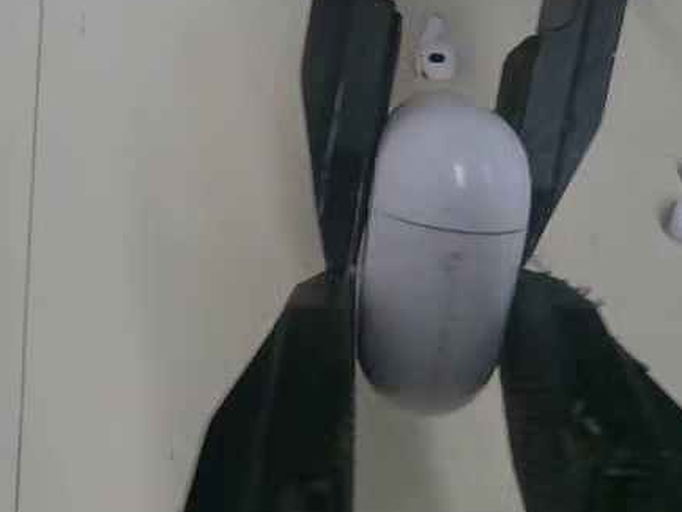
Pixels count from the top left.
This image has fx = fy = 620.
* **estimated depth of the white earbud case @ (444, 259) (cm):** 8
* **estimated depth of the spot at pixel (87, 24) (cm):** 31
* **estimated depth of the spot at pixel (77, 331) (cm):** 25
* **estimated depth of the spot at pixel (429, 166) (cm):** 8
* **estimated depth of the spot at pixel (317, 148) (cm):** 10
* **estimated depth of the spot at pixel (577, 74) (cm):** 9
